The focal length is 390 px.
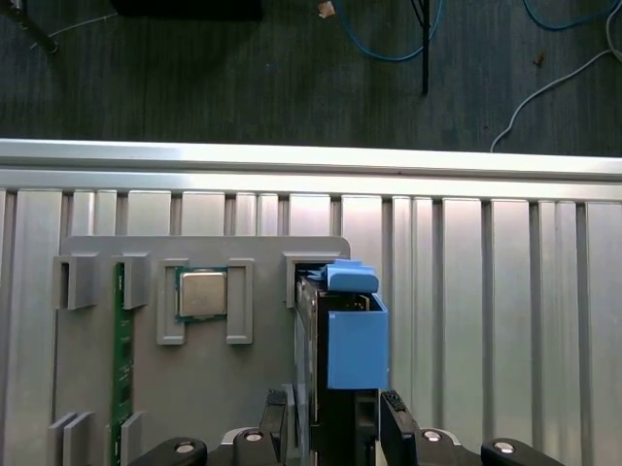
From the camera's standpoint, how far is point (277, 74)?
1.113 meters

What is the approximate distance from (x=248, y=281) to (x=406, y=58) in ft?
3.583

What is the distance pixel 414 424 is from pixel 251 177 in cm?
21.4

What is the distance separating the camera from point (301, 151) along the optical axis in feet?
0.950

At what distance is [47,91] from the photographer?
107.5 centimetres

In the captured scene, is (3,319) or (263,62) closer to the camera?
(3,319)

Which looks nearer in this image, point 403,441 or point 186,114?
point 403,441

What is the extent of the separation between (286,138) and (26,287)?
0.904 metres

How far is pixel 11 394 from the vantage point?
26.5 centimetres

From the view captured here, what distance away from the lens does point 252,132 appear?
3.607 feet

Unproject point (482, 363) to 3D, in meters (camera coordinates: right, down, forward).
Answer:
(0.131, 0.097, 0.292)

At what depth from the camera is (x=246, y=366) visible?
0.887 feet

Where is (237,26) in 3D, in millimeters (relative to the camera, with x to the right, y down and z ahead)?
(-215, -616, 1113)

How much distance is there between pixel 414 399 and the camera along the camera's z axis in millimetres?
287

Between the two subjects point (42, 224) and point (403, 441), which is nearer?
point (403, 441)

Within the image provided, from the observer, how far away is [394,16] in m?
1.146

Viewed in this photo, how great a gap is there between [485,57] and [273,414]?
1.320 m
